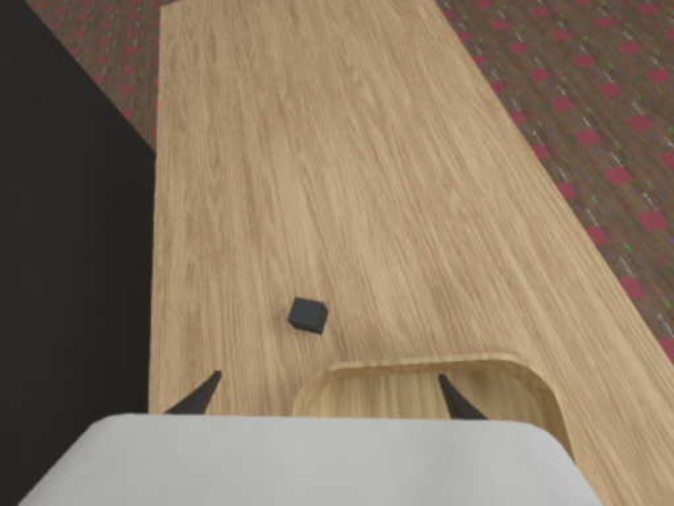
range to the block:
389 millimetres
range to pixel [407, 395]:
363 millimetres
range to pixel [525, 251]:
412 millimetres
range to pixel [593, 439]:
324 millimetres
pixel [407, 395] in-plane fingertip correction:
67 millimetres to the right; 132 millimetres down
